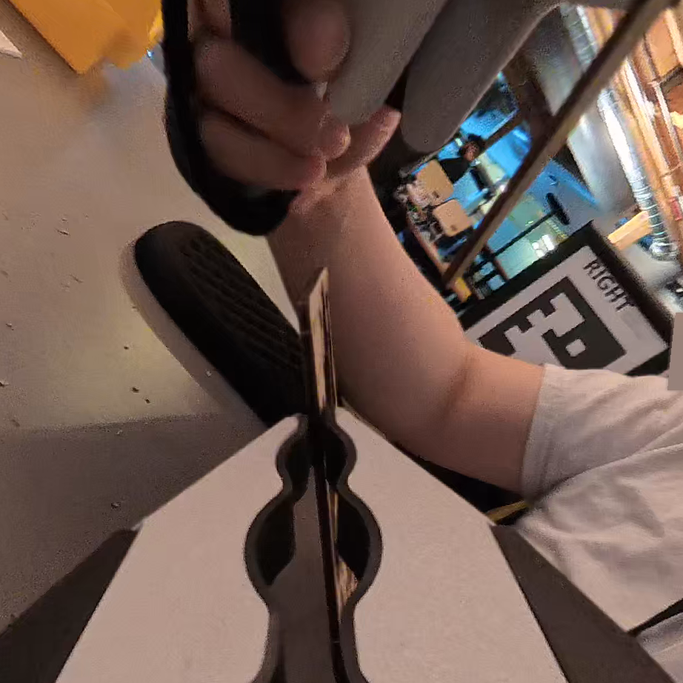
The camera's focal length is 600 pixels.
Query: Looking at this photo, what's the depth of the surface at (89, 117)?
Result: Around 44.3 cm.
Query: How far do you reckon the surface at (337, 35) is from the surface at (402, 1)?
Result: Around 1.9 cm.
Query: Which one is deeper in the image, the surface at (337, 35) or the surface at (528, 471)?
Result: The surface at (528, 471).
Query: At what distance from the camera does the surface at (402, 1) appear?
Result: Around 15.4 cm.
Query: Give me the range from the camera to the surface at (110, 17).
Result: Around 45.8 cm.
